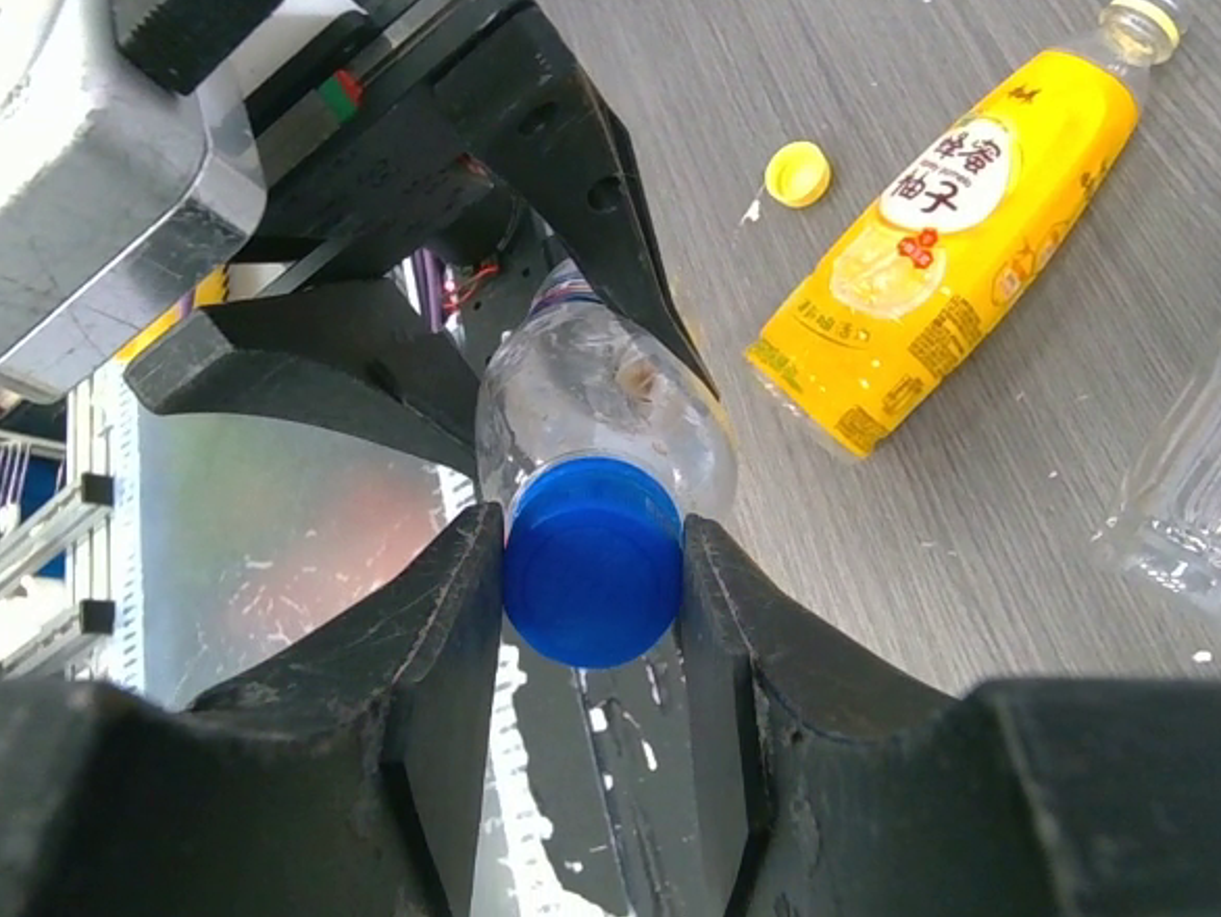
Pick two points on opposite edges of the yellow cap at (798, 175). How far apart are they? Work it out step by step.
Actual span: about 3.1 cm
Edge pixels: (775, 199), (822, 151)
Apparent span = sqrt((822 - 775)^2 + (199 - 151)^2) = 67 px
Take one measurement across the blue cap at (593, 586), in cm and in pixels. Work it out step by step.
Actual span: about 3.3 cm
Edge pixels: (593, 457), (593, 667)
Apparent span = 667 - 457 = 210 px
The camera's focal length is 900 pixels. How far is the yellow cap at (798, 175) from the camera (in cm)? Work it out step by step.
Depth = focal length * actual span / apparent span = 900 * 3.1 / 67 = 41.6 cm
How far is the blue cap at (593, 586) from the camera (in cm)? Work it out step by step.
Depth = focal length * actual span / apparent span = 900 * 3.3 / 210 = 14.1 cm
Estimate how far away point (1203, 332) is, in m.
0.334
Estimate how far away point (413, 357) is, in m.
0.216
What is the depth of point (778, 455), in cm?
42.4
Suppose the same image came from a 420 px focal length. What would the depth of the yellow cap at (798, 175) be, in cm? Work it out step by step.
Depth = focal length * actual span / apparent span = 420 * 3.1 / 67 = 19.4 cm
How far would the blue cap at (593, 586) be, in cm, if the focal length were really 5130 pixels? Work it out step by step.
Depth = focal length * actual span / apparent span = 5130 * 3.3 / 210 = 80.6 cm
